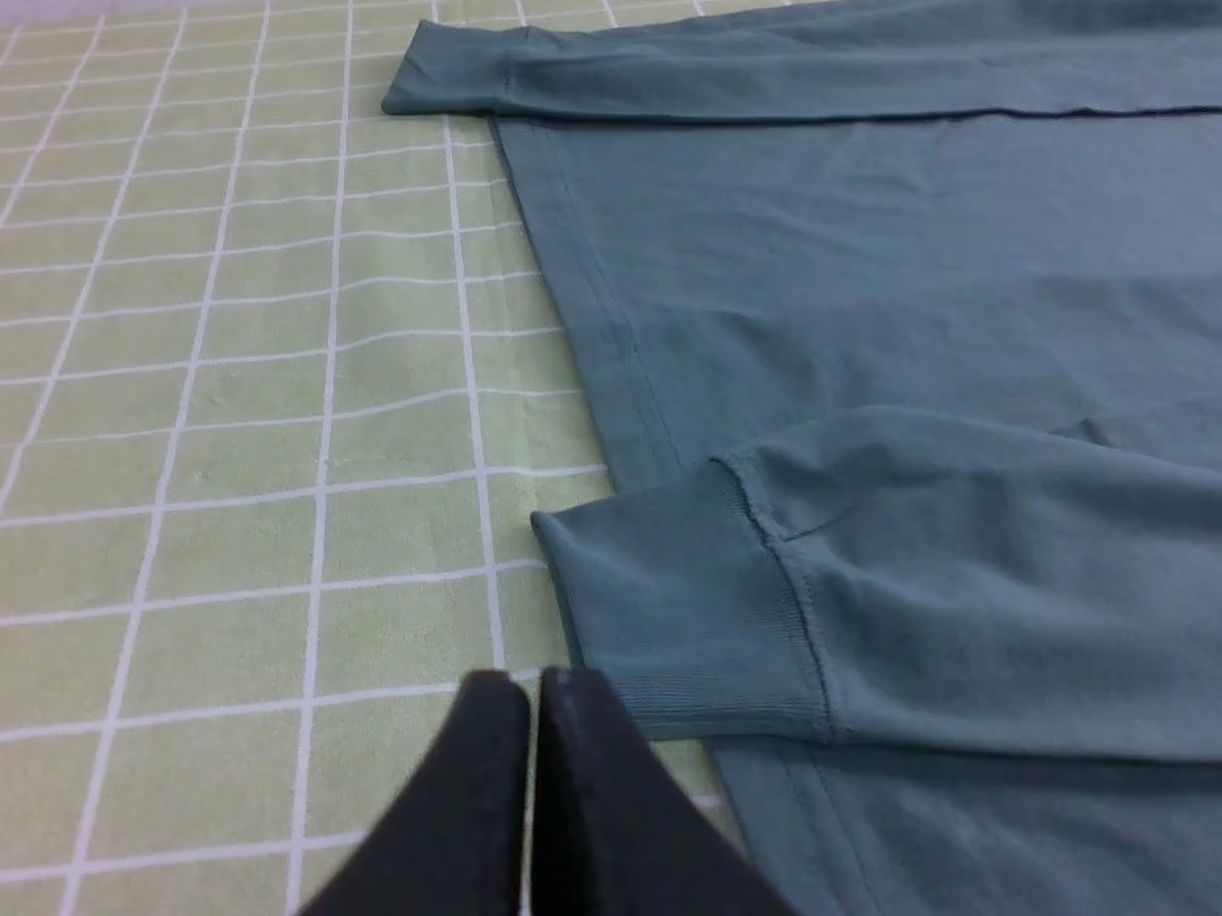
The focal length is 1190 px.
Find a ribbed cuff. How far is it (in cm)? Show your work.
Pixel: (680, 610)
Opposite edges: (579, 659), (793, 592)
Span in the image = sqrt((793 - 579)^2 + (659 - 592)^2) = 224 px
True span: about 5.7 cm
Depth = focal length * true span / span in the image = 1190 * 5.7 / 224 = 30.3 cm
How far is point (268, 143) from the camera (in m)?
0.55
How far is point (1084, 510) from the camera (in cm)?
32.0
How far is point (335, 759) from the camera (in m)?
0.28
